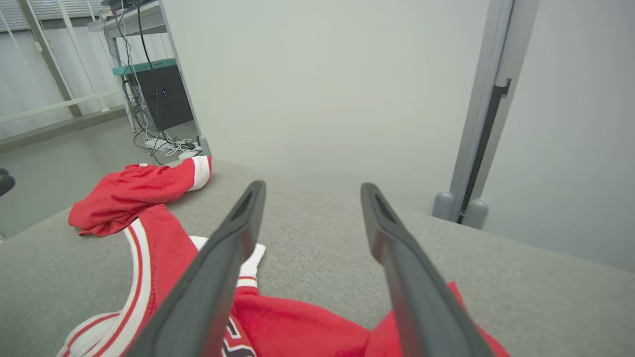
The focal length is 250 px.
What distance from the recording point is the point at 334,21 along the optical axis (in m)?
0.53

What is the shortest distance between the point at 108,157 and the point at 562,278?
2.14 meters

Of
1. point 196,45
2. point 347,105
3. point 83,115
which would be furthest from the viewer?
point 83,115

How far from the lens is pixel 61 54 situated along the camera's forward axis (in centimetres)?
202.1

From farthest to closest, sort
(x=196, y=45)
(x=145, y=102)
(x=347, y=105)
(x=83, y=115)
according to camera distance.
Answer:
1. (x=83, y=115)
2. (x=145, y=102)
3. (x=196, y=45)
4. (x=347, y=105)

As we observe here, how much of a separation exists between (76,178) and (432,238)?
1905 millimetres

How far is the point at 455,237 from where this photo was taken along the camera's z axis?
0.947 feet

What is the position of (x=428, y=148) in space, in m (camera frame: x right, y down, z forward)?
(0.254, -0.061, 0.539)

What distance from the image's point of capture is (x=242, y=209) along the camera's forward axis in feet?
0.29

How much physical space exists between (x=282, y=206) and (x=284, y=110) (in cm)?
44.1

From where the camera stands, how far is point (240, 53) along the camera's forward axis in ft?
2.37

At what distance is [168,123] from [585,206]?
7.564 ft

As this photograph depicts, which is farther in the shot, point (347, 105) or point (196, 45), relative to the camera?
point (196, 45)

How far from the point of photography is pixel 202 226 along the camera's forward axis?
0.32 metres

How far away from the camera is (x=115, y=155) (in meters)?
1.58

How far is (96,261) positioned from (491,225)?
71.2 centimetres

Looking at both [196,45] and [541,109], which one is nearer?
[541,109]

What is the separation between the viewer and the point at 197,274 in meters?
0.06

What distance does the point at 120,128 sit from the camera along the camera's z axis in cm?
209.6

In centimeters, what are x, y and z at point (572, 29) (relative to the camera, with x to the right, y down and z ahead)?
(38.6, -21.7, 33.5)

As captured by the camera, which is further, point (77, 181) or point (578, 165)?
point (77, 181)

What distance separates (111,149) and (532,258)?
225.1 cm

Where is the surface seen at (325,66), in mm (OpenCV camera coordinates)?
(25, -266, 590)
